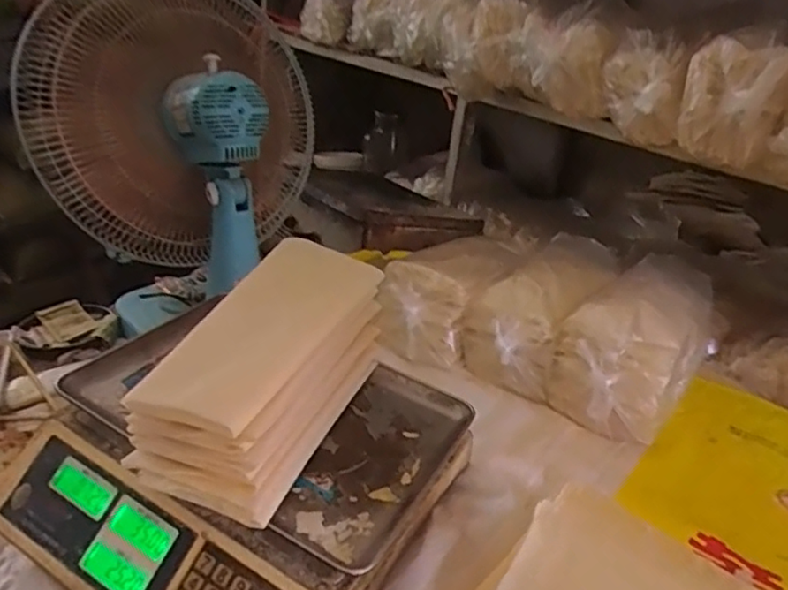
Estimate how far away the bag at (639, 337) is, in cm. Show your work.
Endpoints: (681, 261), (584, 426)
True size ≈ 24.9 cm
Size in the image = √((681 - 584)² + (426 - 261)²) = 191 px
Focal length ≈ 600 px
Depth = focal length × true size / size in the image = 600 × 24.9 / 191 = 78.2 cm
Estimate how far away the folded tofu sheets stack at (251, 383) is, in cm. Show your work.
Endpoints: (337, 251), (171, 495)
True size ≈ 25.9 cm
Size in the image = √((337 - 171)² + (495 - 251)²) = 295 px
Depth = focal length × true size / size in the image = 600 × 25.9 / 295 = 52.7 cm
